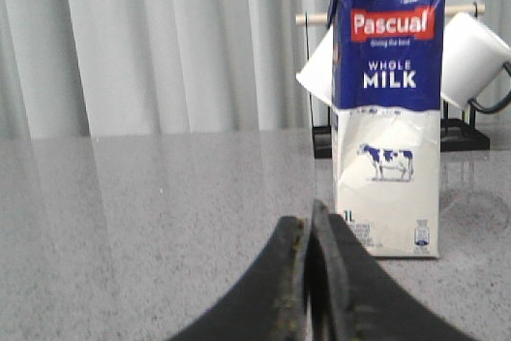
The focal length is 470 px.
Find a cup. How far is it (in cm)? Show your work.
Location: (475, 53)
Edge pixels: (479, 111), (483, 24)
Size in the image = sqrt((483 - 479)^2 + (111 - 24)^2) = 87 px
Actual size ≈ 10.3 cm
Distance = focal length * actual size / size in the image = 470 * 10.3 / 87 = 55.6 cm
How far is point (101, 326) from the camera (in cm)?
29.4
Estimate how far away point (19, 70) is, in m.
0.782
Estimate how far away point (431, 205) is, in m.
0.336
